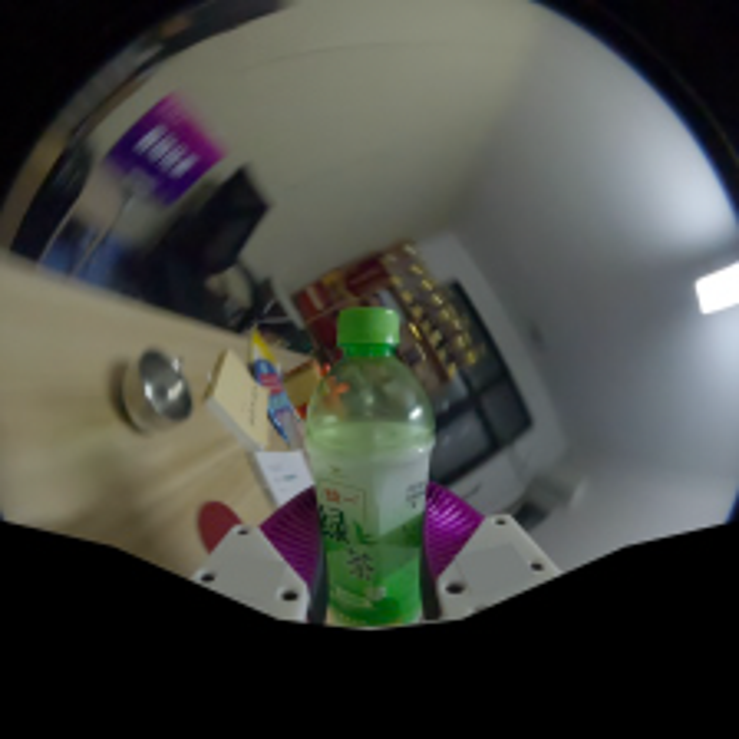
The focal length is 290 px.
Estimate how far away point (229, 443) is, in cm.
40.4
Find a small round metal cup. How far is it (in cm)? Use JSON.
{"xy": [156, 387], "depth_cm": 24.1}
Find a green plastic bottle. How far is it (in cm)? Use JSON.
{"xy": [371, 463], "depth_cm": 9.5}
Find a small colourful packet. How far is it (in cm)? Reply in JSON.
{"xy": [275, 390], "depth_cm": 72.6}
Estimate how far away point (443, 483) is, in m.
3.545
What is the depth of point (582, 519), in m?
2.095
